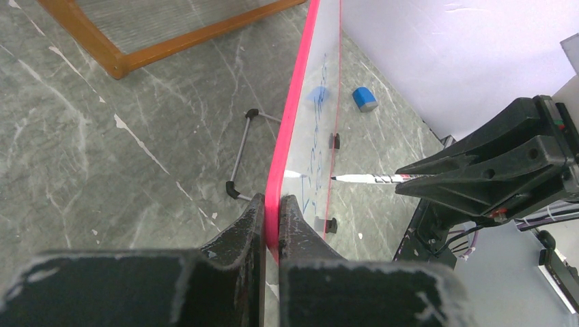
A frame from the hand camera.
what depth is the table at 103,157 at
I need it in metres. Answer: 0.336
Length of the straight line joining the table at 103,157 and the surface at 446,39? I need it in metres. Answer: 0.737
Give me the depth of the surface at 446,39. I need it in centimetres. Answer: 68.4
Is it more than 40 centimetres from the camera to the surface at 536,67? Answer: yep
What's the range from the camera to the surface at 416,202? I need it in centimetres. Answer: 60.1
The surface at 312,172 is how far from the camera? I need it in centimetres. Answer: 22.2
